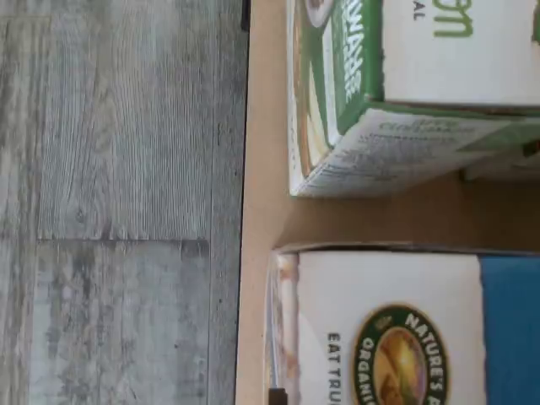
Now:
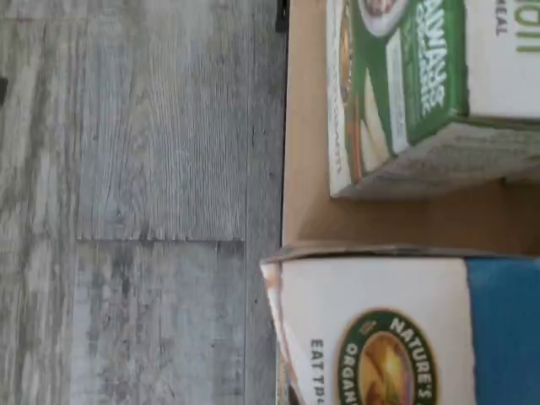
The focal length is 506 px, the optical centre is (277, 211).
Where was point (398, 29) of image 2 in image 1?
[330, 18]
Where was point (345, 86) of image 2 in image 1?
[296, 81]
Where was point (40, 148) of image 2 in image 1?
[1, 146]
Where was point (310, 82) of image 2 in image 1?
[270, 79]
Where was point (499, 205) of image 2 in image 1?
[457, 203]
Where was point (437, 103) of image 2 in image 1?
[356, 89]
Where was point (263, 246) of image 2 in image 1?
[229, 245]
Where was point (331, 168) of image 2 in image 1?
[289, 166]
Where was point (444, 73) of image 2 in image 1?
[361, 59]
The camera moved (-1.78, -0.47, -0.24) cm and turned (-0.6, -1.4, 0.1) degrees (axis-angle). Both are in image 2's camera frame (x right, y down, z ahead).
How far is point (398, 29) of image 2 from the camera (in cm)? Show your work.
In image 1: (330, 18)
Lens distortion: small
Corrected for the turn = (330, 18) rotated by (0.6, 1.4, -0.1) degrees = (342, 11)
Parallax in x = 342 - 398 = -56 px
Pixels from centre = 342 - 277 = 65 px
Depth = (focal length * move right - pixels from centre * move ahead) / parallax = (506 * (-1.78) - 65 * (-0.24)) / (-56) = (-900.68 - (-15.6)) / (-56) = -885.08 / (-56) = 15.8 cm
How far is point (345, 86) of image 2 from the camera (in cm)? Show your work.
In image 1: (296, 81)
Lens distortion: small
Corrected for the turn = (296, 81) rotated by (0.6, 1.4, -0.1) degrees = (308, 75)
Parallax in x = 308 - 345 = -37 px
Pixels from centre = 308 - 277 = 31 px
Depth = (focal length * move right - pixels from centre * move ahead) / parallax = (506 * (-1.78) - 31 * (-0.24)) / (-37) = (-900.68 - (-7.44)) / (-37) = -893.24 / (-37) = 24.1 cm
